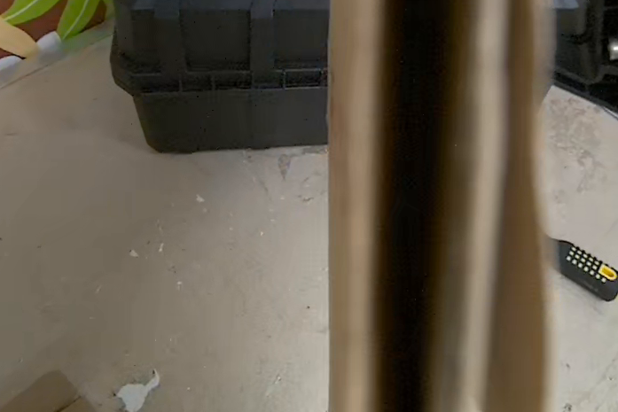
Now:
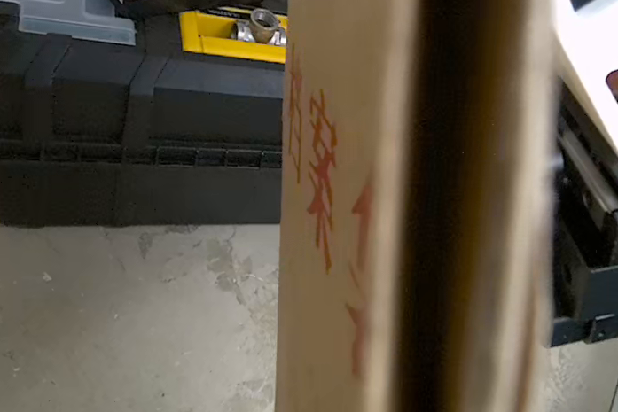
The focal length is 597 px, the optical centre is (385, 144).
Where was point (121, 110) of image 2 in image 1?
[245, 35]
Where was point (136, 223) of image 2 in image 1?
[275, 146]
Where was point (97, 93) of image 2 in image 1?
[222, 21]
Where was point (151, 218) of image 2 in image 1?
[288, 140]
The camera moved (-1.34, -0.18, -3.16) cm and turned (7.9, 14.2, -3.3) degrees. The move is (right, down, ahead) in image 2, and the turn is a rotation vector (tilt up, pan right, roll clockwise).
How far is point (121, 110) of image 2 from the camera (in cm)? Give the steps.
In image 1: (245, 35)
Lens distortion: small, but non-square pixels can throw off triangulation
Depth ≈ 47.1 cm
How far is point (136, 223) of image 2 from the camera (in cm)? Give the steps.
In image 1: (275, 146)
Lens distortion: small
Corrected for the turn = (275, 146) rotated by (-7.9, -14.2, 3.3) degrees = (107, 221)
Disparity in x = 107 - 136 = -29 px
Pixels from centre = 107 - 385 = -278 px
Depth = (focal length * move right - pixels from centre * move ahead) / disparity = (597 * (-1.34) - (-278) * (-3.16)) / (-29) = (-799.98 - 878.48) / (-29) = -1678.46 / (-29) = 57.9 cm
